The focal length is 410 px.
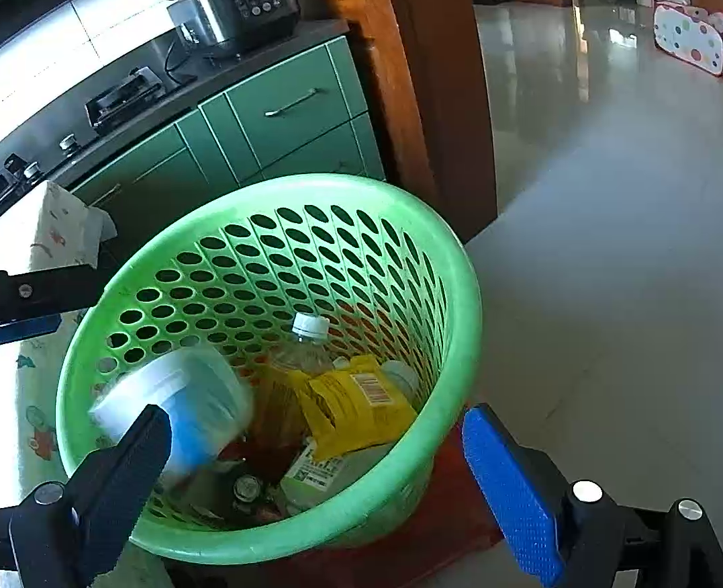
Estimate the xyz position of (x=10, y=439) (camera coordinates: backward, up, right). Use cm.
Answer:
(-17.3, -9.1, -21.1)

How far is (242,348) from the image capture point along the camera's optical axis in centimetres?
38.5

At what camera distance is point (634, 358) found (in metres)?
0.898

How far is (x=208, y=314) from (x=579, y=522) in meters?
0.337

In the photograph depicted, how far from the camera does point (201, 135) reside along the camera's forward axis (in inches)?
30.27

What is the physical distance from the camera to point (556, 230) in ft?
4.136

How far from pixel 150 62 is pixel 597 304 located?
149.8cm

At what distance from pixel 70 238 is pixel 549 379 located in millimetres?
1036

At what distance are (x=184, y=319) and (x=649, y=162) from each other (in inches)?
73.02

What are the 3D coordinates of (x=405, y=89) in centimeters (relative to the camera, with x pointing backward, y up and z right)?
(-90.1, 48.5, 11.4)

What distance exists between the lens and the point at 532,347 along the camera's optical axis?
1.006m

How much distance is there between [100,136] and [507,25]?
371.7 cm

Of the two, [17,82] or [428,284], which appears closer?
[428,284]

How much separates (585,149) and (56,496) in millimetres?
1934

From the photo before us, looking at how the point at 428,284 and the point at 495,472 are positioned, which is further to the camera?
the point at 428,284

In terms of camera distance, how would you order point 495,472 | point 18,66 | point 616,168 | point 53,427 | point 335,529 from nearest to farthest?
point 495,472 < point 335,529 < point 53,427 < point 18,66 < point 616,168

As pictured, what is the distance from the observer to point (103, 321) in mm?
265

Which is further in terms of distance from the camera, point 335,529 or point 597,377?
point 597,377

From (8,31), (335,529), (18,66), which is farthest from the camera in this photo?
(18,66)

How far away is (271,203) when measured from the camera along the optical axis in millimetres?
317

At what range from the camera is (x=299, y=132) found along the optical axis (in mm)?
902

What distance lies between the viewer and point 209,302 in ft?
1.132

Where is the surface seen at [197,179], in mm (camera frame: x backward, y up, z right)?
(-813, 249, -348)
